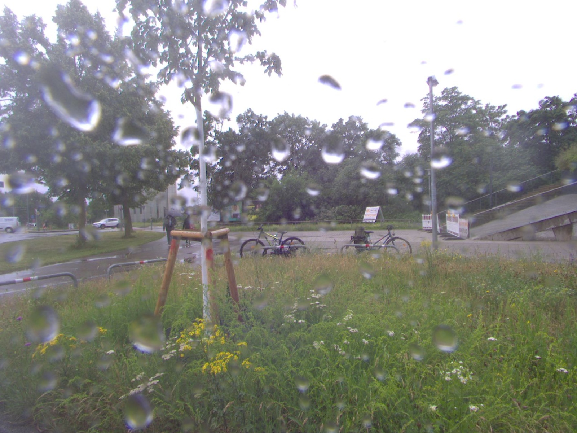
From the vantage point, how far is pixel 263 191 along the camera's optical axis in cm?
4842

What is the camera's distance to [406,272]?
6.04m

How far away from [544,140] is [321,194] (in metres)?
23.5

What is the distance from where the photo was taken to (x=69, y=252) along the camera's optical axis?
51.0 feet

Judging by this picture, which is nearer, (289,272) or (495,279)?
(495,279)

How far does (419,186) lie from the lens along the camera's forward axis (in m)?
42.9

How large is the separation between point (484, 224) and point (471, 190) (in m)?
20.6

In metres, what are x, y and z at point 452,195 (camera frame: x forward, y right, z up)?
(41.38, 19.42, 2.41)

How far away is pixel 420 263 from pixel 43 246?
762 inches

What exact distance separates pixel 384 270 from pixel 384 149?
40.0 metres

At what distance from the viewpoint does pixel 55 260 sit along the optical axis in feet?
41.2

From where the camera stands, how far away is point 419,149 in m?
43.4

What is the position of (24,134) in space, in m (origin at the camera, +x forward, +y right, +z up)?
(14.22, -10.34, 3.10)

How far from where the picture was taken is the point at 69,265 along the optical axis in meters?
11.3

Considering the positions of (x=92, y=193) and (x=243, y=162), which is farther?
(x=243, y=162)

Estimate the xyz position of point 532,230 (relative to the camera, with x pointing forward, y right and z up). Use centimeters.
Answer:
(1367, 961, -53)

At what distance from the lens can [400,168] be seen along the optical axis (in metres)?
45.1

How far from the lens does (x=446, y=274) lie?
618 cm

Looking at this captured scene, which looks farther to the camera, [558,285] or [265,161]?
[265,161]

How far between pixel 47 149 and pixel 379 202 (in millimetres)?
33352

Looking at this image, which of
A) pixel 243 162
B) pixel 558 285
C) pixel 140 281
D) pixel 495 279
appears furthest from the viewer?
pixel 243 162

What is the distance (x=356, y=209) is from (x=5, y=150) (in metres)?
31.3

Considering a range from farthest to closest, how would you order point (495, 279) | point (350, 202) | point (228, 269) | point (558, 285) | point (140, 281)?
point (350, 202) > point (140, 281) > point (495, 279) > point (558, 285) > point (228, 269)
